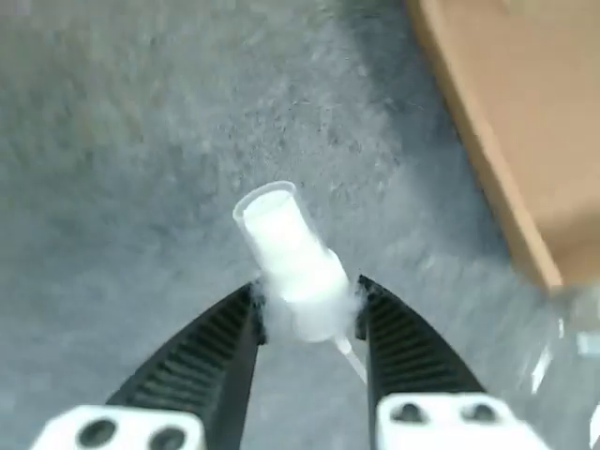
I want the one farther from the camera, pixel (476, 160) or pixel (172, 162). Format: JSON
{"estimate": "pixel (172, 162)"}

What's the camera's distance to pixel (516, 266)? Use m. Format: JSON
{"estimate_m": 0.197}

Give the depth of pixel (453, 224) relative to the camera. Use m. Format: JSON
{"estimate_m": 0.200}

